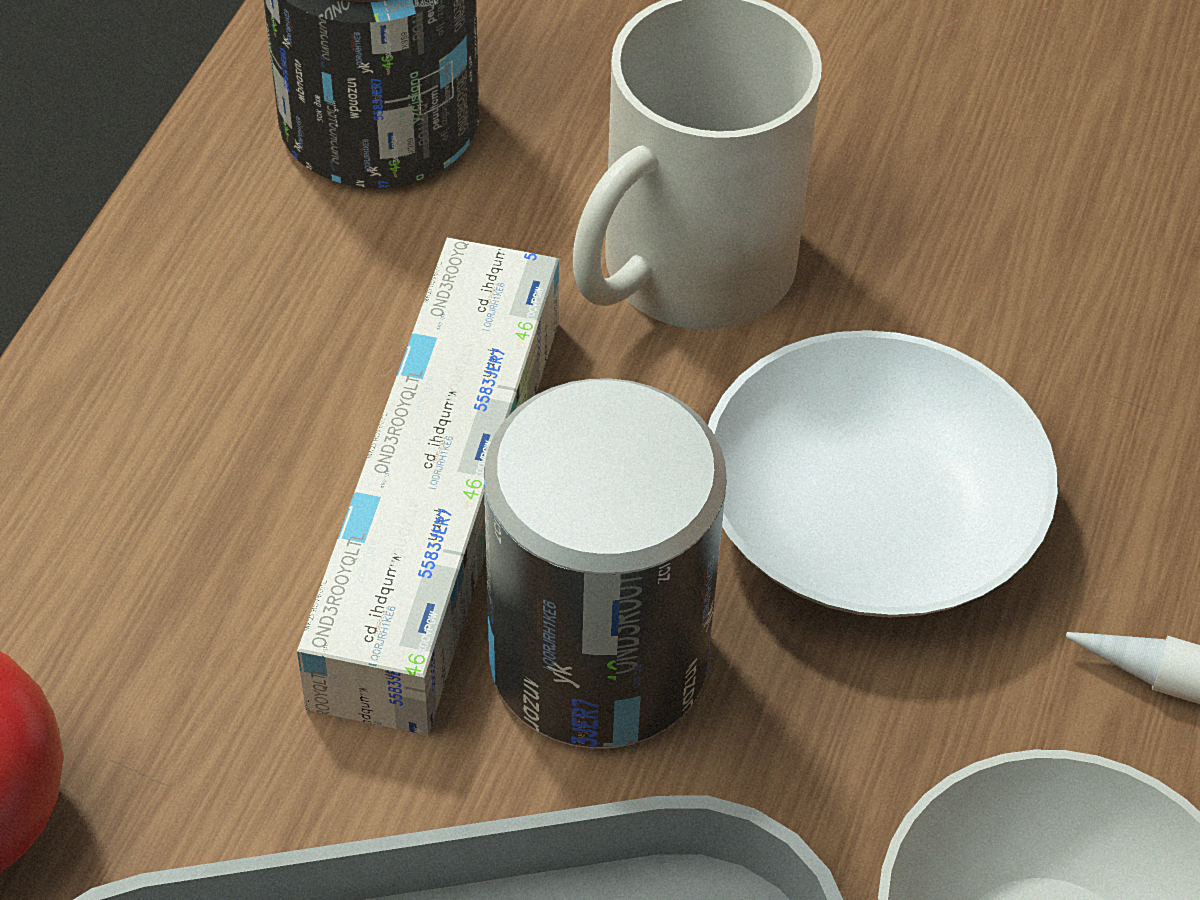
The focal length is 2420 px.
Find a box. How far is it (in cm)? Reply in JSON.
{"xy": [428, 491], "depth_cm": 81.6}
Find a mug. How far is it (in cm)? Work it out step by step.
Location: (697, 188)
Endpoints: (609, 149), (808, 174)
Apparent size = √((808 - 609)² + (174 - 149)²) = 201 px
Real size ≈ 7.3 cm
Distance from the camera = focal length × real size / apparent size = 2420 × 7.3 / 201 = 87.9 cm
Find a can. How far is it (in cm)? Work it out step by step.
Location: (602, 560)
Endpoints: (486, 564), (717, 564)
Apparent size = 717 - 486 = 231 px
Real size ≈ 7.2 cm
Distance from the camera = focal length × real size / apparent size = 2420 × 7.2 / 231 = 75.4 cm
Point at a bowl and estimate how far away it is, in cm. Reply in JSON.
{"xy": [882, 473], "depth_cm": 86.7}
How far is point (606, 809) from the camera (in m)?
0.749
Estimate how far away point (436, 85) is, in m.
0.914
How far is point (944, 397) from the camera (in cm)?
87.5
